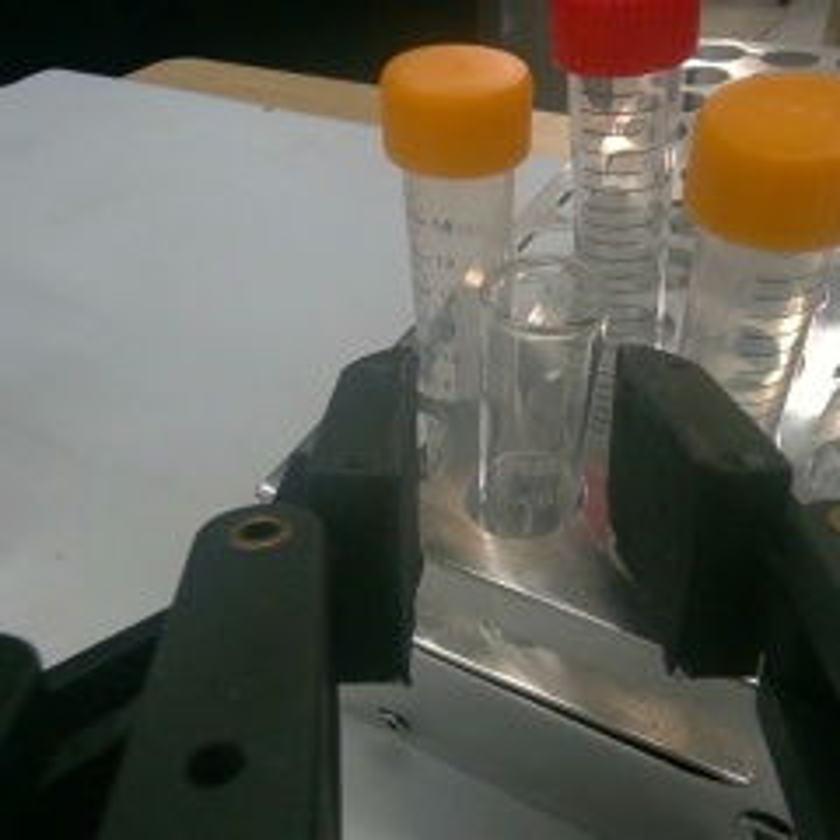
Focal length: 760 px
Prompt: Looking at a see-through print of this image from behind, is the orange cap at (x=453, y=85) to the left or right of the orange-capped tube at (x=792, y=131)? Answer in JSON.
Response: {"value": "right"}

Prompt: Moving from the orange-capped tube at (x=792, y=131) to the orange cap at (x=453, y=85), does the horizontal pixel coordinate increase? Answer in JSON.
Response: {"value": "no"}

